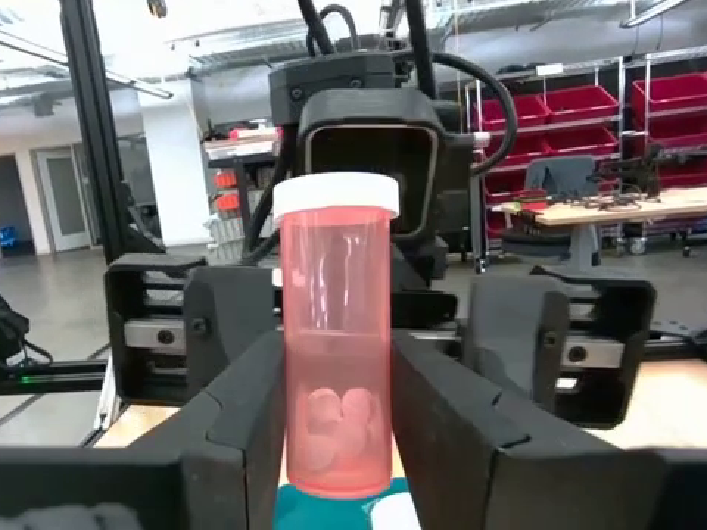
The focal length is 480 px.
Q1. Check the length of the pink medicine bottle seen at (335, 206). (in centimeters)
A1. 6

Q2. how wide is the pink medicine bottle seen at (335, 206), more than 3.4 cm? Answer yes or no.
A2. No.

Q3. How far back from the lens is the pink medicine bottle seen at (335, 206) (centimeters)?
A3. 9

